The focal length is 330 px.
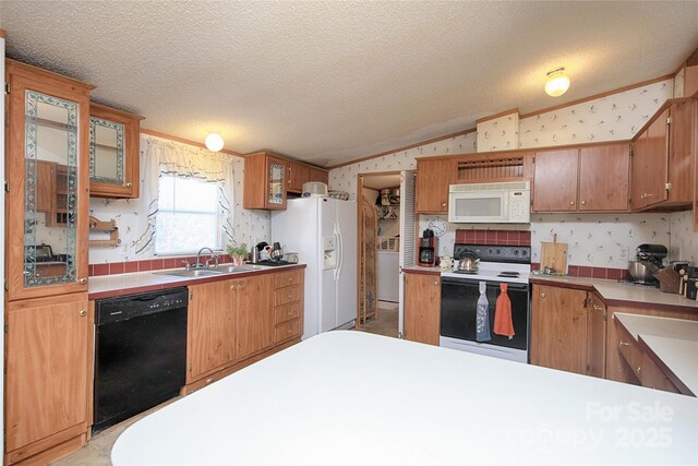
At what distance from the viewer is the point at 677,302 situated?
6.22ft

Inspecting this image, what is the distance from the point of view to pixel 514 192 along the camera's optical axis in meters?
3.19

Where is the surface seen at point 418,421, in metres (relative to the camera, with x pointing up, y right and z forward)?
(-0.41, 0.15, 0.72)

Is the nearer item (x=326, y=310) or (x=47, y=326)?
(x=47, y=326)

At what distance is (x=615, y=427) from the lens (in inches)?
27.8

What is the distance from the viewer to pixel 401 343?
121 centimetres

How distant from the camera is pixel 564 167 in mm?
3047

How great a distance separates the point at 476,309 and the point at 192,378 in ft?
8.23

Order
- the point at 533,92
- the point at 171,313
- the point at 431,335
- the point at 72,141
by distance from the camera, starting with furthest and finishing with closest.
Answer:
the point at 431,335, the point at 533,92, the point at 171,313, the point at 72,141

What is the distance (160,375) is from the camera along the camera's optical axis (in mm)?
2365

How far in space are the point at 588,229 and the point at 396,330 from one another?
2420mm

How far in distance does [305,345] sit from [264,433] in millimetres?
507

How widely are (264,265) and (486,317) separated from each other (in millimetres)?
2251

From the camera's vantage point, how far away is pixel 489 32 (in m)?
1.94

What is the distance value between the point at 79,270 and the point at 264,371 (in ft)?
5.47

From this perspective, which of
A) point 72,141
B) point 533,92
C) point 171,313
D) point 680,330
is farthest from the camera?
point 533,92

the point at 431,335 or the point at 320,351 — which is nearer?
the point at 320,351

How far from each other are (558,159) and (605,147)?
0.35m

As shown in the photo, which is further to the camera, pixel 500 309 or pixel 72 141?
pixel 500 309

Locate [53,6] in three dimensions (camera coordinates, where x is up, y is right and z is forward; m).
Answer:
(0.98, -1.28, 1.44)

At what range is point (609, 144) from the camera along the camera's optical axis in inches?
113

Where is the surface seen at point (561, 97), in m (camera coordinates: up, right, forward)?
(1.25, 1.96, 3.09)

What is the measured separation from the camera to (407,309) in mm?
3555
